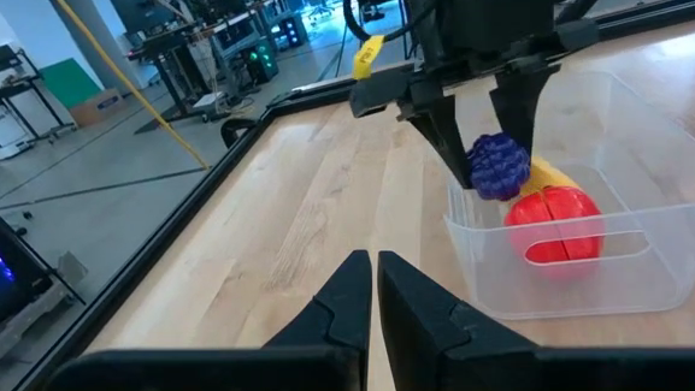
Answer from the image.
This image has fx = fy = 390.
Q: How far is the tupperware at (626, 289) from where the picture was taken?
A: 22.4 cm
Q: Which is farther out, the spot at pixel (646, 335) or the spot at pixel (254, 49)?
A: the spot at pixel (254, 49)
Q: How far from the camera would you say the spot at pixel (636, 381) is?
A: 3.6 cm
